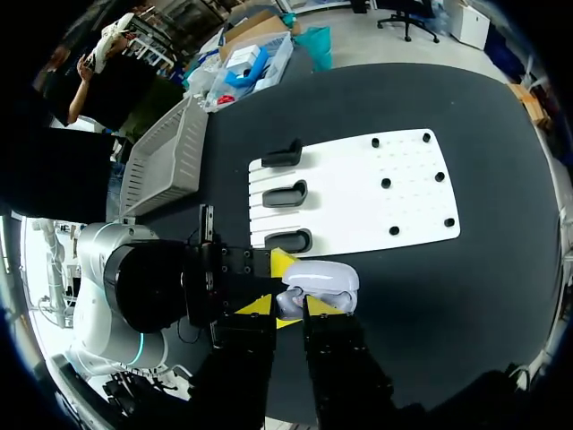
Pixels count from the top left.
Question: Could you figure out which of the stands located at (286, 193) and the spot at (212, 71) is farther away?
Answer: The spot at (212, 71), I'd say.

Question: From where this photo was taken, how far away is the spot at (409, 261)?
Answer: It's 8.0 in away.

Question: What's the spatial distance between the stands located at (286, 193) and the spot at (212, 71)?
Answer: That's roughly 27.5 in.

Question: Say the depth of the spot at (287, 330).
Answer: 9.9 in.

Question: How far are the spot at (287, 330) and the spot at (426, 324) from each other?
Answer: Around 8.0 in.

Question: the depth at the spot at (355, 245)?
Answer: 8.9 in from the camera.

